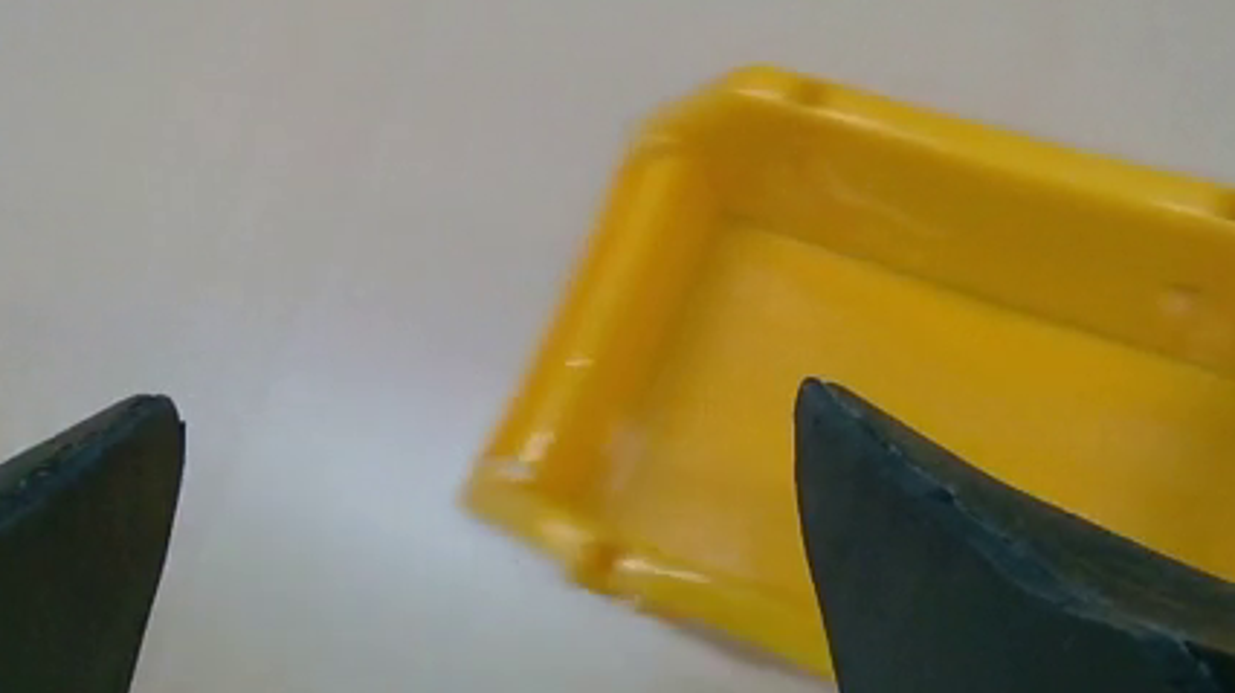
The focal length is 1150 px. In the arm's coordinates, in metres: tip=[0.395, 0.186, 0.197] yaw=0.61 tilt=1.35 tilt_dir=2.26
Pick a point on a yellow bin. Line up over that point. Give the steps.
Yellow bin: pixel (1178, 358)
Spot straight below the gripper: (681, 584)
Gap right in the picture ~ 0.118 m
Gap up in the picture ~ 0.054 m
Picture right, in the arm's axes = (cos(yaw), sin(yaw)) = (cos(0.61), sin(0.61)) = (0.820, 0.573)
Picture up, in the arm's axes = (-sin(yaw), cos(yaw)) = (-0.573, 0.820)
Move = gap right * picture right + gap up * picture up = 0.118 * (0.820, 0.573) + 0.054 * (-0.573, 0.820) = (0.066, 0.112) m
Target = tip + move = (0.395, 0.186) + (0.066, 0.112) = (0.461, 0.298) m
Distance to move = sqrt(0.066**2 + 0.112**2) = 0.130 m
Already lined up (within 0.02 m)? 0.130 >= 0.02, so no
